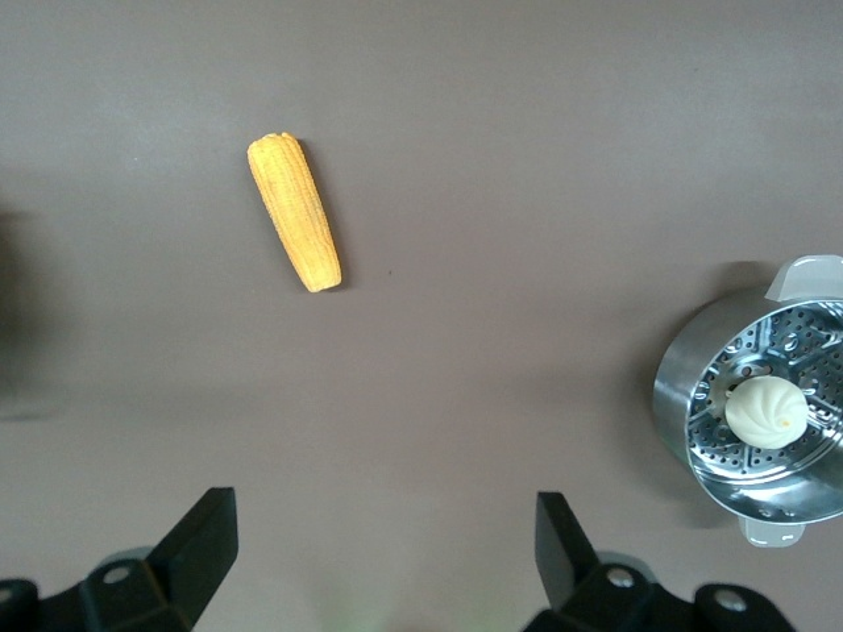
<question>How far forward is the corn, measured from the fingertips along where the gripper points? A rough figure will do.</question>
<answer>33 centimetres.</answer>
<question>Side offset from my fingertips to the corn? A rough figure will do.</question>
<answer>Left by 12 centimetres.</answer>
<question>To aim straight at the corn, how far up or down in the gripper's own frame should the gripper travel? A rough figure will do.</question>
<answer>Up by 15 centimetres.</answer>
